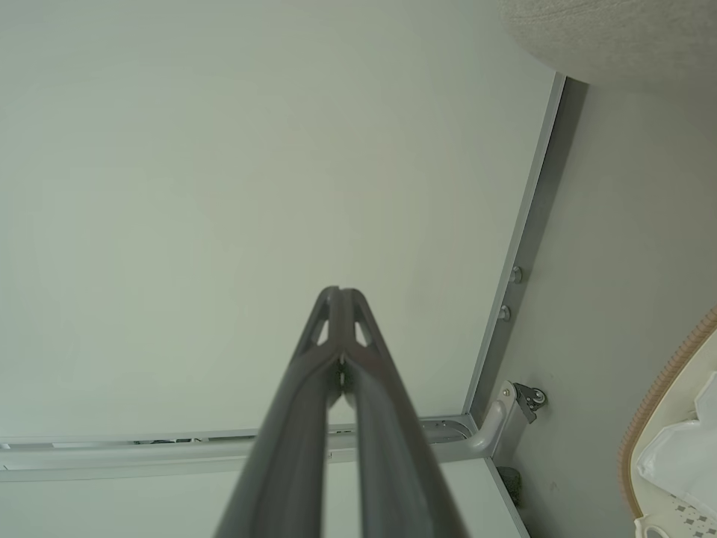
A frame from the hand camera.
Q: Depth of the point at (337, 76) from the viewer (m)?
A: I'd estimate 0.556 metres.
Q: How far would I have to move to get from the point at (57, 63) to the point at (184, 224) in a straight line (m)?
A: Approximately 0.290 metres.
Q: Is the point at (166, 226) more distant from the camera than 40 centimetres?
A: yes
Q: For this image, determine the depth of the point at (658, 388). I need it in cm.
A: The point at (658, 388) sits about 36.6 centimetres away.
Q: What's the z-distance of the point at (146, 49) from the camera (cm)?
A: Roughly 49.4 centimetres from the viewpoint.
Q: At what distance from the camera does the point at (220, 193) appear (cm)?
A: Estimated at 60.6 centimetres.
